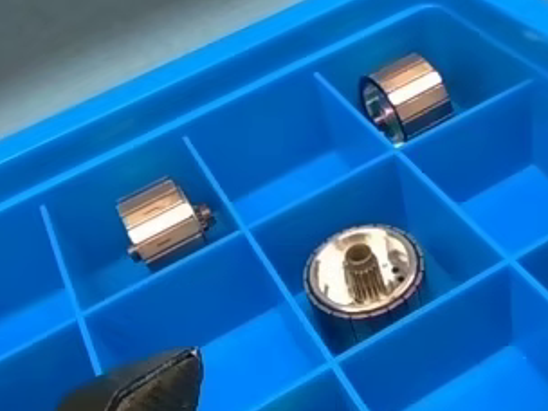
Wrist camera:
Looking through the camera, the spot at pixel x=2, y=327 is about 25.1 cm away.
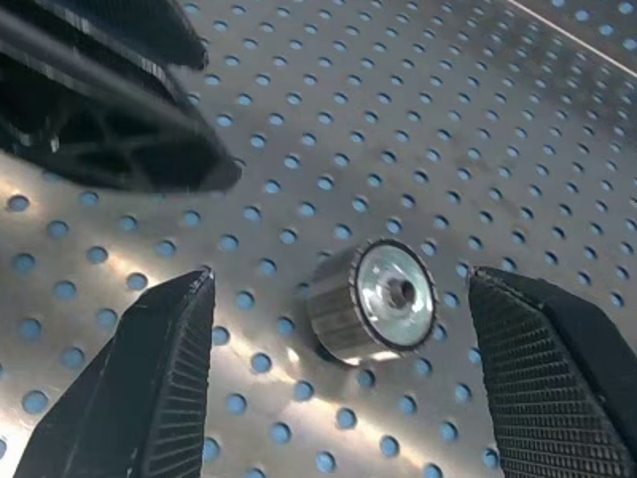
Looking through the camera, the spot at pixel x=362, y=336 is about 19.4 cm away.
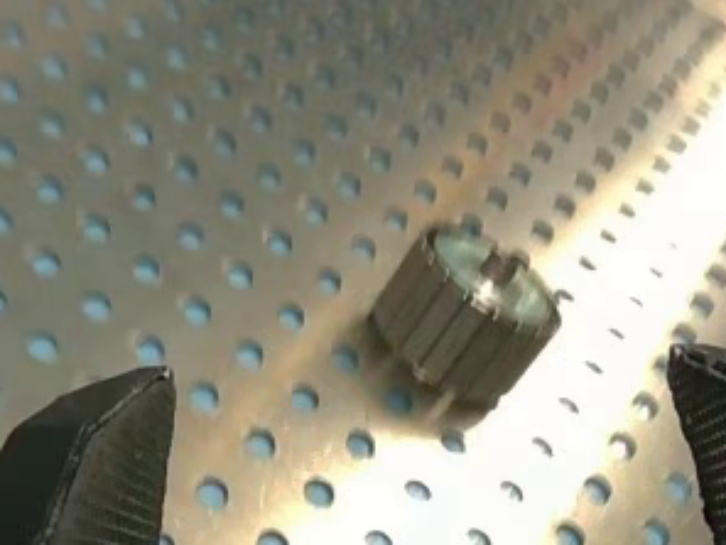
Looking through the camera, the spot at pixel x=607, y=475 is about 21.2 cm away.
